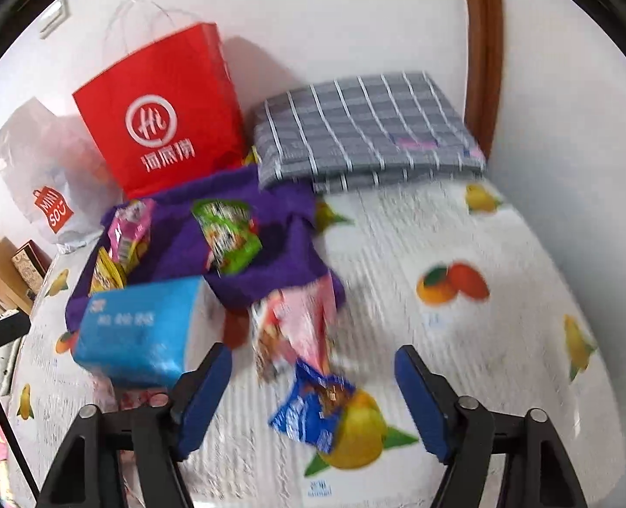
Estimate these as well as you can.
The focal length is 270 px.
How far into the scene is the point at <433, 238>, counting from the camera? Roughly is fine. Answer in a sentence.
Answer: It's 0.28 meters away.
Range to the point at <515, 154>? Roughly is fine. Answer in a sentence.
Answer: It's about 0.39 meters away.
Distance of the point at <433, 238> relative to the point at <177, 88>? Roughly is fine. Tell me briefly.
Answer: 0.38 meters
Quick one: how much further out is the point at <416, 106> than the point at <177, 88>? Roughly is fine. Answer in a sentence.
Answer: I'd say 0.11 meters.
the point at <404, 407> or the point at <514, 117> nearer to camera
Tell me briefly.
Answer: The point at <404, 407>, it seems.
What's the camera's distance to the point at <420, 83>? Roughly is fine. Tell me briefly.
Answer: Roughly 0.39 meters.
